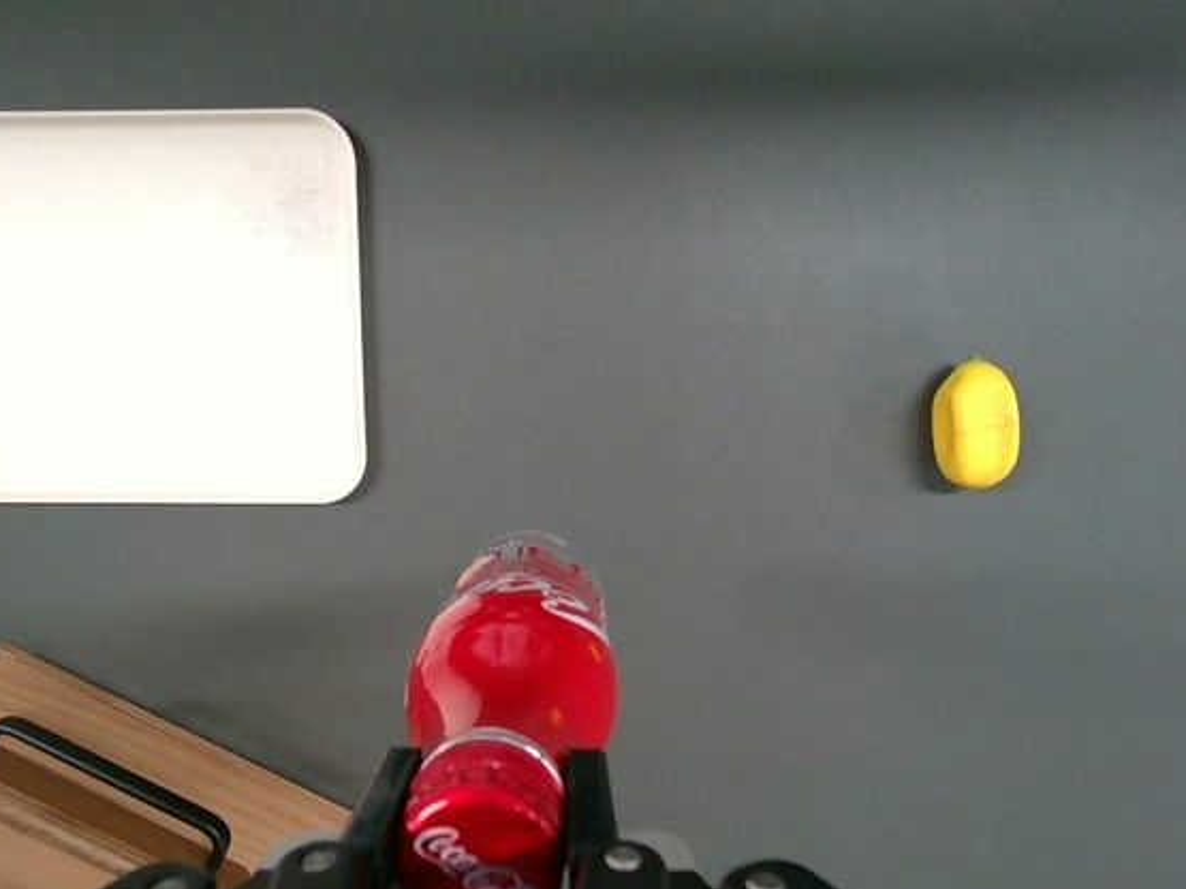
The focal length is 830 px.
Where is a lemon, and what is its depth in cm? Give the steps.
Location: (977, 428)
Opposite edges: (975, 357), (975, 488)
Apparent span = 488 − 357 = 131 px
True span ≈ 8.7 cm
Depth = focal length × true span ÷ apparent span = 830 × 8.7 ÷ 131 = 55.1 cm
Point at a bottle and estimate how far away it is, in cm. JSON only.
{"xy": [511, 689], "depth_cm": 17.3}
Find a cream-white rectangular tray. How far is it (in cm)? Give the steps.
Location: (103, 308)
Opposite edges: (102, 112), (102, 501)
Apparent span = 501 − 112 = 389 px
True span ≈ 27.0 cm
Depth = focal length × true span ÷ apparent span = 830 × 27.0 ÷ 389 = 57.6 cm
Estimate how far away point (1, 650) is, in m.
0.614
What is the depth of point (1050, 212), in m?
0.557
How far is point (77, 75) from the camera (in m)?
0.552
